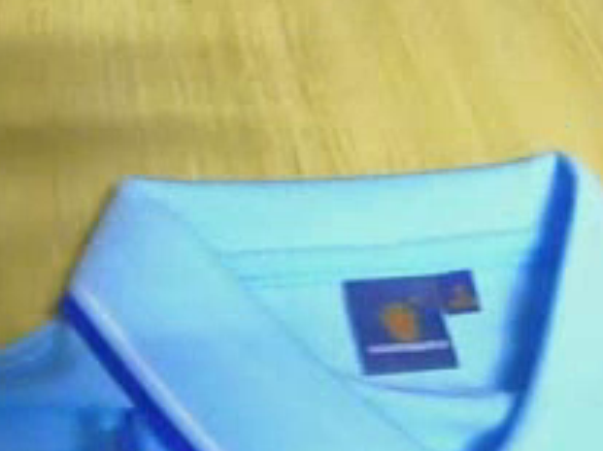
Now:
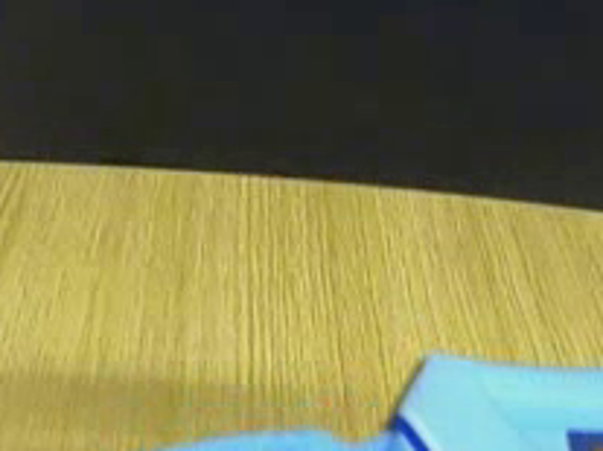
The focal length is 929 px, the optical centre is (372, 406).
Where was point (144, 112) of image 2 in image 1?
out of view
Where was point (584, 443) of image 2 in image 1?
[370, 302]
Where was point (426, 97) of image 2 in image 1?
out of view
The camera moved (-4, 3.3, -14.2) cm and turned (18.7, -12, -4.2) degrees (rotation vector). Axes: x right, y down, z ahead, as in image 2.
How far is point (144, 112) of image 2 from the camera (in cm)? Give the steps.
Same point in image 1: out of view, so can't triangulate
Depth ≈ 43.2 cm
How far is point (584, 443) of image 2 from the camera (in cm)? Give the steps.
Same point in image 1: (370, 302)
Lens distortion: too large to triangulate
Depth ≈ 38.3 cm
